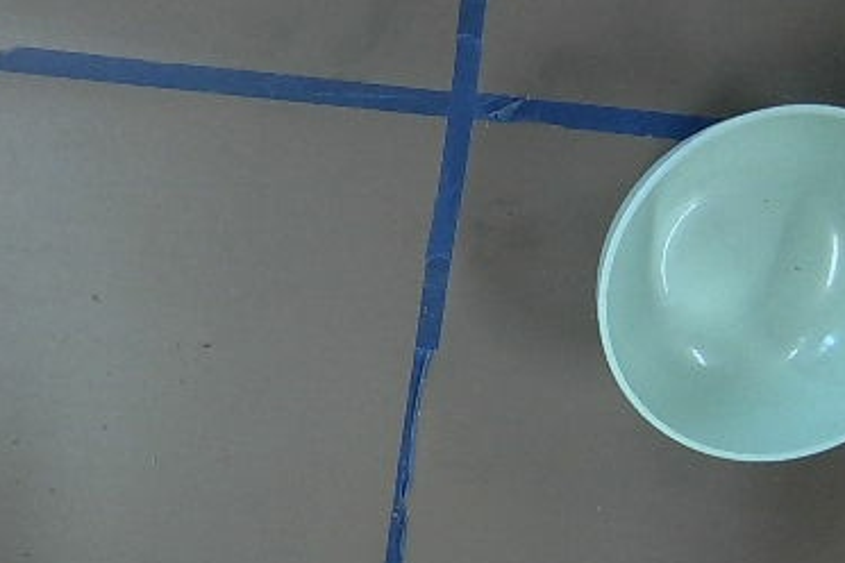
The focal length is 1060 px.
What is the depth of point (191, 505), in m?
0.471
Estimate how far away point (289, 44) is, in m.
0.412
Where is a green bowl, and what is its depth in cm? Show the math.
Location: (780, 296)
Opposite edges: (781, 107), (781, 459)
Size in pixels = 459 - 107 = 352 px
Physical size ≈ 13.3 cm
Depth = focal length * physical size / size in pixels = 1060 * 13.3 / 352 = 40.1 cm
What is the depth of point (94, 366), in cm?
45.1
